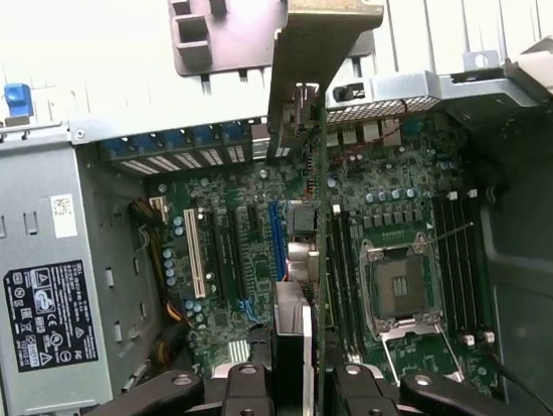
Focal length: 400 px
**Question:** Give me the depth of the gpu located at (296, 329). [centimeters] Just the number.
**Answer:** 11.8

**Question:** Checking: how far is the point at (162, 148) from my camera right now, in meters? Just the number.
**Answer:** 0.282

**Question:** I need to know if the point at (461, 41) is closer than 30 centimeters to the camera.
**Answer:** No

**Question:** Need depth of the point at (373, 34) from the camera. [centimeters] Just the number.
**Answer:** 42.5

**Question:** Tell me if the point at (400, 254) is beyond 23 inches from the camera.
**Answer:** No

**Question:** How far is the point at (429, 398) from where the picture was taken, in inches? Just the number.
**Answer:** 3.7

